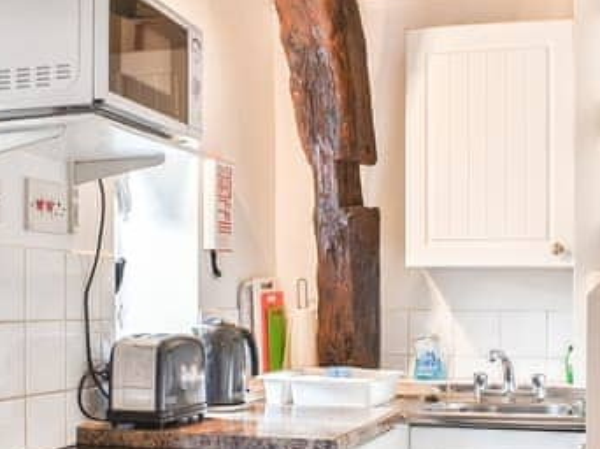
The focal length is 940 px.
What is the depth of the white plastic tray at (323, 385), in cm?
265.2
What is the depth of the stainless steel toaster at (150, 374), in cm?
214.6
